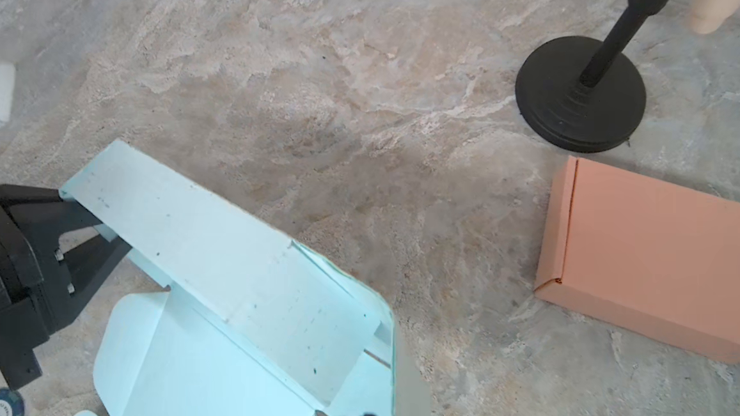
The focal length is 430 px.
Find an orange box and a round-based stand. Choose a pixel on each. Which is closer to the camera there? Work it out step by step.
Orange box: pixel (661, 258), depth ≈ 31.8 cm
Round-based stand: pixel (584, 120), depth ≈ 39.0 cm
Comparison: 31.8 < 39.0
Answer: orange box
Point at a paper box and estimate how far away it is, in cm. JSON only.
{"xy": [260, 346], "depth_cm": 15.8}
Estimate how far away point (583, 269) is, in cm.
31.7
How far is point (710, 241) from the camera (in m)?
0.321
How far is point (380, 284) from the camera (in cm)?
36.2
